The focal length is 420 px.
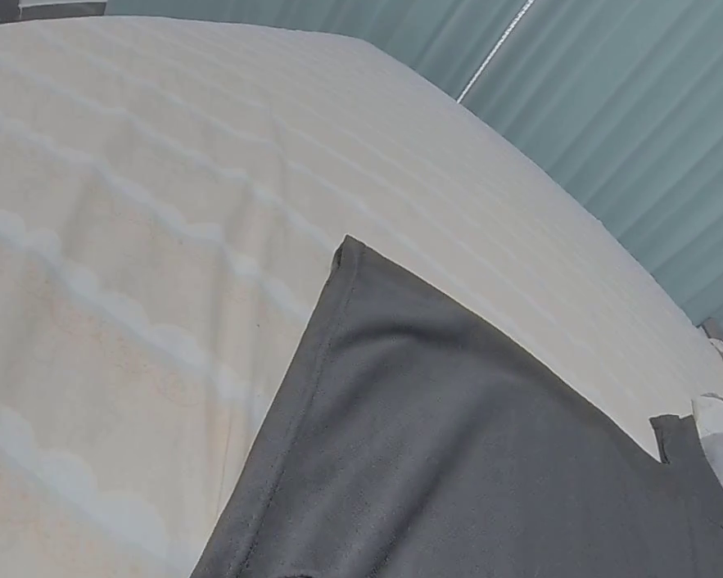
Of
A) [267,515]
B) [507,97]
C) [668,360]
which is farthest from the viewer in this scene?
[507,97]

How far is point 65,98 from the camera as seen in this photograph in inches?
11.71

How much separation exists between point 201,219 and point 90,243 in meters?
0.074

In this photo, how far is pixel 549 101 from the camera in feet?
4.791

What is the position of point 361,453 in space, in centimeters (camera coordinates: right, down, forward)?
(0.0, 7.7, 19.1)

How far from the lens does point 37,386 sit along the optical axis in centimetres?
13.8

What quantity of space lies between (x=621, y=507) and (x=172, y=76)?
1.874 feet

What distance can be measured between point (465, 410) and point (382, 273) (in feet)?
0.370

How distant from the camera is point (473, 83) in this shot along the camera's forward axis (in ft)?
4.968

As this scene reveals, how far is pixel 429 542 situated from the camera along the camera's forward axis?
0.564ft

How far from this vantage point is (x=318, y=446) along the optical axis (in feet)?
0.601

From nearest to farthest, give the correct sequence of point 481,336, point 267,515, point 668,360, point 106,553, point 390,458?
point 106,553 → point 267,515 → point 390,458 → point 481,336 → point 668,360

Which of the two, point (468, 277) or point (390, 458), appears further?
point (468, 277)

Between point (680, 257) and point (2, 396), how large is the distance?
1.968m

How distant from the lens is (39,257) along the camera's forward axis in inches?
7.09

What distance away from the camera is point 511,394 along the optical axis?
0.294 meters

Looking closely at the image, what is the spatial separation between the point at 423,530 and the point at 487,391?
0.126 metres

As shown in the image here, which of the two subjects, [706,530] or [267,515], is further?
[706,530]

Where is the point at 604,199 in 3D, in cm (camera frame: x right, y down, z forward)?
(89.9, -37.6, 152.9)

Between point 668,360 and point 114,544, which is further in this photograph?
point 668,360

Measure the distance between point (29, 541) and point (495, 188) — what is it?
73.6cm

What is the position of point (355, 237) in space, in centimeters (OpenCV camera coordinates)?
(-0.4, -4.0, 34.0)

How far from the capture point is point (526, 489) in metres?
0.232
